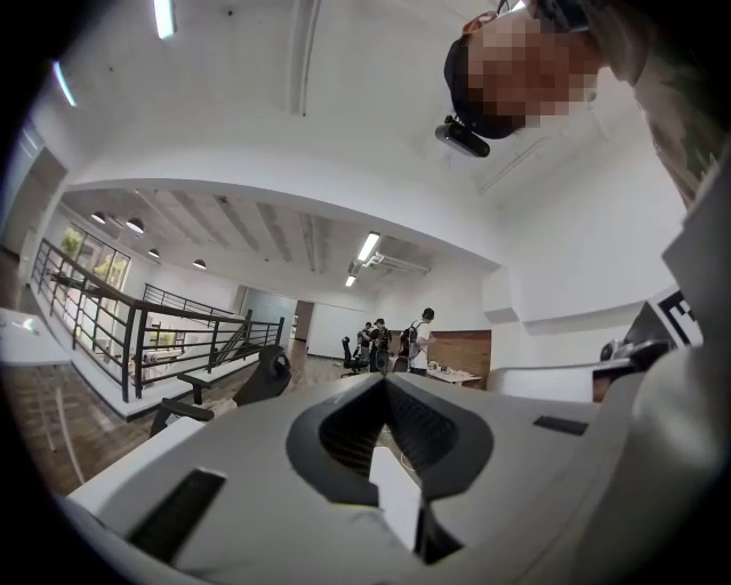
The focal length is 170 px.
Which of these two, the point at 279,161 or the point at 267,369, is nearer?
the point at 267,369

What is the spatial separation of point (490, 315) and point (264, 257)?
633.5cm

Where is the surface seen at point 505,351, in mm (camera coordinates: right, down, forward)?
(1437, 677, 1542)

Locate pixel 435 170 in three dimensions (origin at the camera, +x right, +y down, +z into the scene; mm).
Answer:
(699, -1324, 1641)

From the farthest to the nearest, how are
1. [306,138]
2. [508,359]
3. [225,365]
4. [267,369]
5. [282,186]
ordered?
[225,365] → [508,359] → [306,138] → [282,186] → [267,369]

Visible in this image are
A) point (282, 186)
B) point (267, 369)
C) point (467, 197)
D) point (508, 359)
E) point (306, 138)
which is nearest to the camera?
point (267, 369)

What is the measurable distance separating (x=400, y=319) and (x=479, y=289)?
2.28 meters

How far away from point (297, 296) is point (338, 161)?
4744 millimetres

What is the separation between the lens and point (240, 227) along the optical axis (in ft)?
12.90

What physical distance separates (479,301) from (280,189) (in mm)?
2580

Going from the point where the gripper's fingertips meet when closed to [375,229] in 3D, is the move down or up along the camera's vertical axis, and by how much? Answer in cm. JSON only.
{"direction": "up", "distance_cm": 57.5}

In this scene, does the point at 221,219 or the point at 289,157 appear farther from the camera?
the point at 221,219

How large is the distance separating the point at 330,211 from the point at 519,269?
6.584ft

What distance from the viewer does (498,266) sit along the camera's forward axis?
1665 mm

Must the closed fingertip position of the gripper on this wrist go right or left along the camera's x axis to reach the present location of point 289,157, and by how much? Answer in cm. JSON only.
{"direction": "left", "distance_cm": 72.6}

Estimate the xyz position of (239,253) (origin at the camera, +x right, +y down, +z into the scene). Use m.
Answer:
(-4.661, -1.263, 5.064)

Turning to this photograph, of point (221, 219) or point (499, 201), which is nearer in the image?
point (499, 201)

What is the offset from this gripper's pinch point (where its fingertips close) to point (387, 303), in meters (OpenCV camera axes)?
(0.434, 0.369, 4.991)

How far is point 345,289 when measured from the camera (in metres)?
5.68

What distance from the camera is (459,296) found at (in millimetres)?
2546

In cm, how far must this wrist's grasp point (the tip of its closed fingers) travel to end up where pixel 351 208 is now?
131.3

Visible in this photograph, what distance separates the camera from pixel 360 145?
4.653ft

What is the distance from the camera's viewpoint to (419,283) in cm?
371.9

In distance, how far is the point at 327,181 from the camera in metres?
1.23

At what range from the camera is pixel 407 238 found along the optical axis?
149.1cm

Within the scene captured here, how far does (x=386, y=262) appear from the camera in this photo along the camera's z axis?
3.44 metres

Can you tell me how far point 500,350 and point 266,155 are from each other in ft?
9.86
